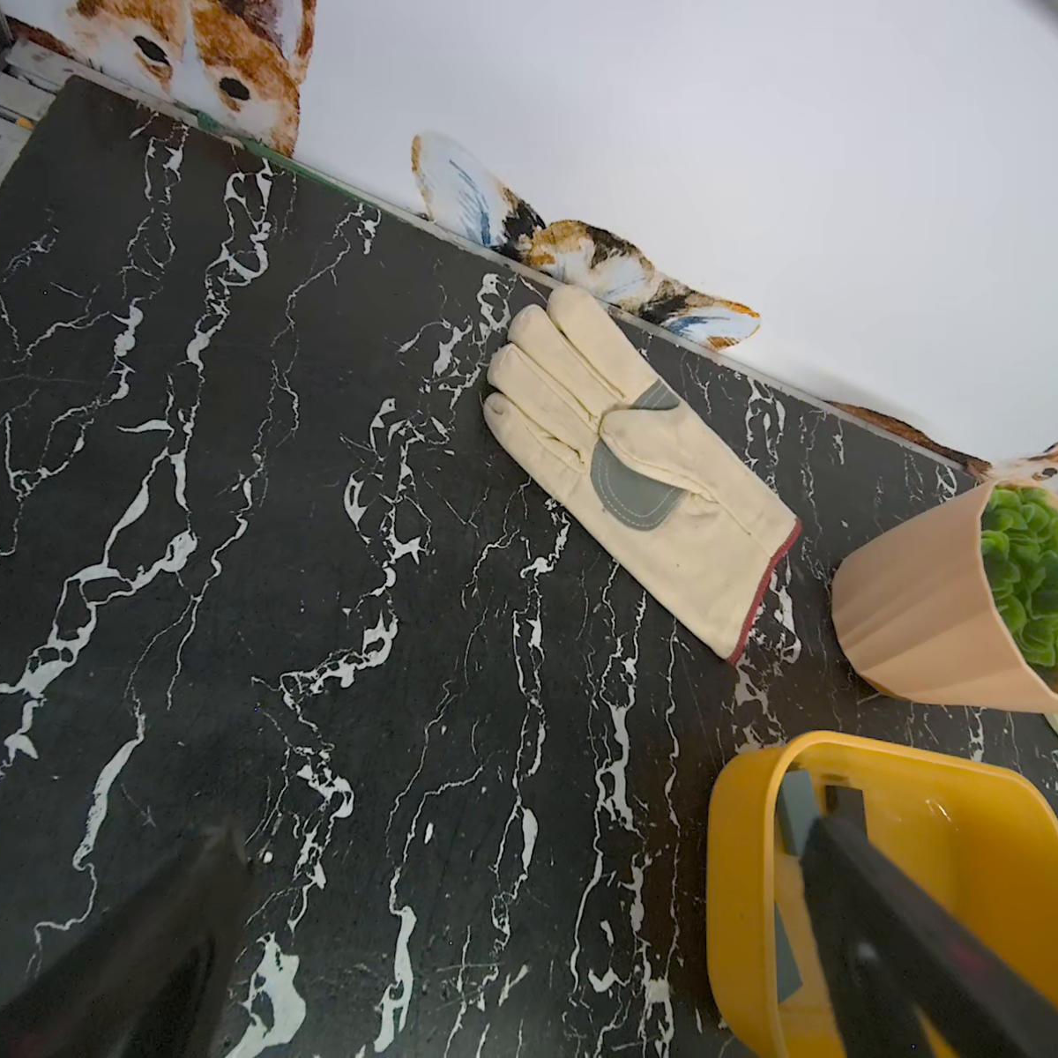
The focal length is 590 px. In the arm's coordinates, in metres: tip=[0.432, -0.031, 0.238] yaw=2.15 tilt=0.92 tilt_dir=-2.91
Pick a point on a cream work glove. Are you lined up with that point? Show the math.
Cream work glove: pixel (589, 420)
Spot straight below the gripper: (349, 797)
Error right in the image ≈ 0.131 m
Error up in the image ≈ 0.215 m
Image right, in the arm's axes = (cos(yaw), sin(yaw)) = (cos(2.15), sin(2.15)) = (-0.547, 0.837)
Image up, in the arm's axes = (-sin(yaw), cos(yaw)) = (-0.837, -0.547)
Move = error right × image right + error up × image up = 0.131 × (-0.547, 0.837) + 0.215 × (-0.837, -0.547) = (-0.252, -0.008) m
Target = tip + move = (0.432, -0.031) + (-0.252, -0.008) = (0.180, -0.039) m
Length of the move = √((-0.252)² + (-0.008)²) = 0.252 m
Lined up (within 0.02 m)? 0.252 ≥ 0.02, so no
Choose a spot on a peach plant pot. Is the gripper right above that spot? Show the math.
Peach plant pot: pixel (924, 637)
Spot straight below the gripper: (349, 797)
Error right in the image ≈ 0.326 m
Error up in the image ≈ 0.081 m
Image right, in the arm's axes = (cos(yaw), sin(yaw)) = (cos(2.15), sin(2.15)) = (-0.547, 0.837)
Image up, in the arm's axes = (-sin(yaw), cos(yaw)) = (-0.837, -0.547)
Move = error right × image right + error up × image up = 0.326 × (-0.547, 0.837) + 0.081 × (-0.837, -0.547) = (-0.246, 0.229) m
Target = tip + move = (0.432, -0.031) + (-0.246, 0.229) = (0.186, 0.198) m
Length of the move = √((-0.246)² + 0.229²) = 0.336 m
Lined up (within 0.02 m)? 0.336 ≥ 0.02, so no
